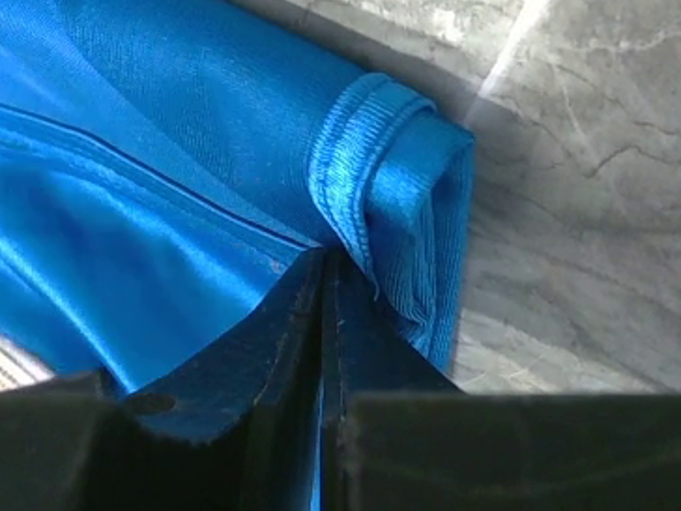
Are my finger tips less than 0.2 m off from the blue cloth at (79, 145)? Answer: Yes
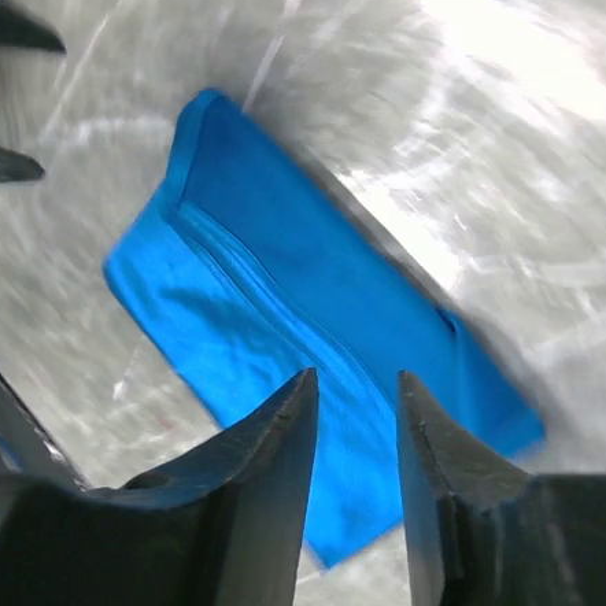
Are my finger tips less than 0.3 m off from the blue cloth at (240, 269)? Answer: Yes
